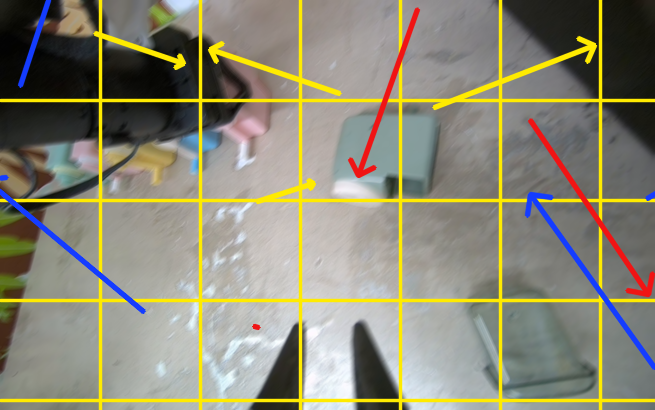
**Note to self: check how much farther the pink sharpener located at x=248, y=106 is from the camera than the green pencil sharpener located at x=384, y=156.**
Roughly 3.6 inches farther from the camera.

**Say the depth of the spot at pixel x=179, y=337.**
That's 11.6 inches.

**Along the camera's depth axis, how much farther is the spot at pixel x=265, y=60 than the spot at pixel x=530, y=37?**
by 5.0 inches

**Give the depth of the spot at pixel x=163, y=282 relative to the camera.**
Looks like 12.9 inches.

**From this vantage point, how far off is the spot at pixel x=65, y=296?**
It's roughly 16.3 inches from the lens.

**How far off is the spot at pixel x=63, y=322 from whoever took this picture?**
It's roughly 15.8 inches from the lens.

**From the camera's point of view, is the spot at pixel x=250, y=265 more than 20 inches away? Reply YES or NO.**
NO.

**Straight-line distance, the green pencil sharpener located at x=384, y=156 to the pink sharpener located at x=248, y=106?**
I get 7.0 inches.

